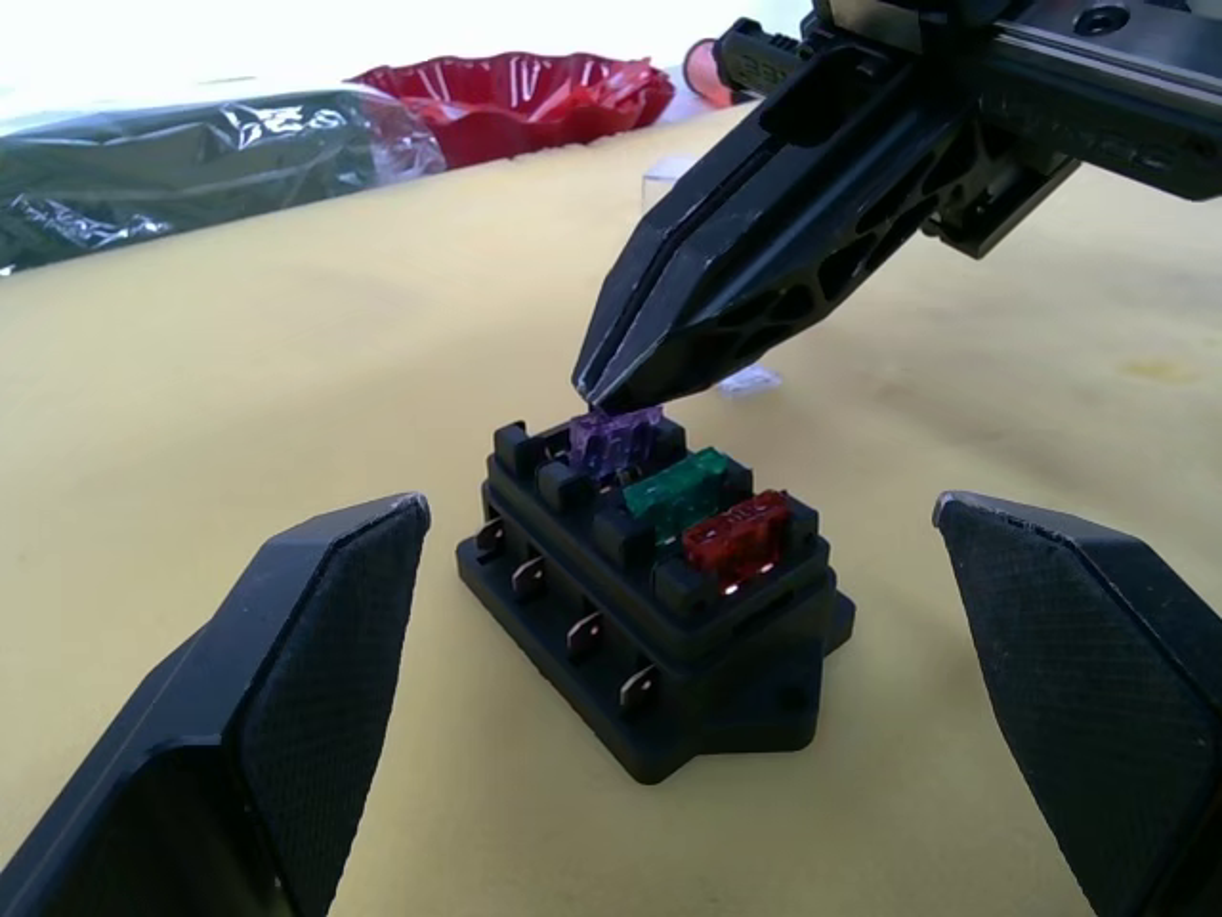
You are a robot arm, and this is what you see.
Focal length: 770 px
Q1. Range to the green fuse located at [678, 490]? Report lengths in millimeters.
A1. 128 mm

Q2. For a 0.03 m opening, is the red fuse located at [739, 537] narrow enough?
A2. yes

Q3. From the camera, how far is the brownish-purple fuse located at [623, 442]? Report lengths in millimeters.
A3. 142 mm

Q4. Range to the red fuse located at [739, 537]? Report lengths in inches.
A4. 4.8 in

